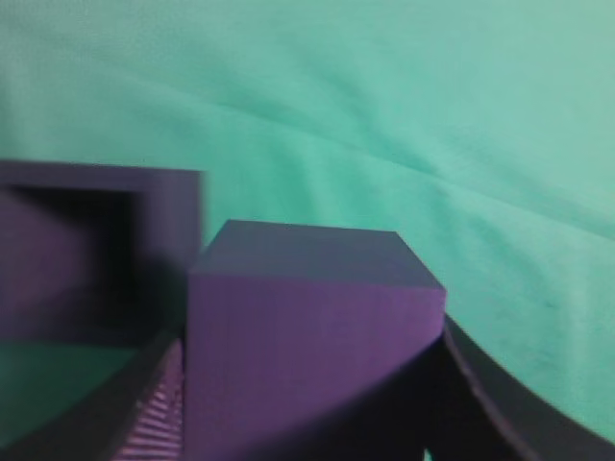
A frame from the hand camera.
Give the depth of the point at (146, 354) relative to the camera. 9.3 cm.
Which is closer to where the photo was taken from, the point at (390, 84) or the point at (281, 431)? The point at (281, 431).
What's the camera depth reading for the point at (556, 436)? 6.9 cm.
